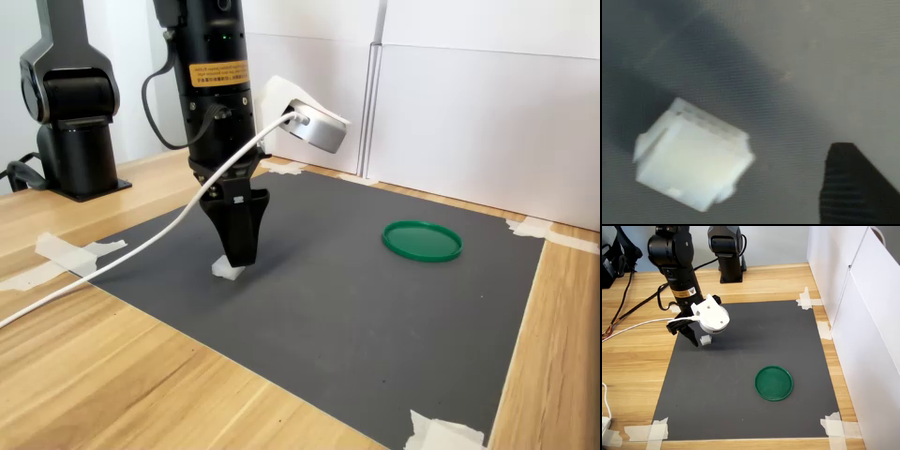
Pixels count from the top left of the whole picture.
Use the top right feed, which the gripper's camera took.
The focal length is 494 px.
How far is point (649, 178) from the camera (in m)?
0.136
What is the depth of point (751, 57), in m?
0.137
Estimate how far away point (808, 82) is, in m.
0.140
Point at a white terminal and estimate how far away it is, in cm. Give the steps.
Pixel: (693, 154)
Edge pixels: (644, 132), (738, 181)
Apparent size = √((738 - 644)² + (181 - 132)²) = 106 px
Actual size ≈ 2.9 cm
Depth = focal length · actual size / apparent size = 494 · 2.9 / 106 = 13.5 cm
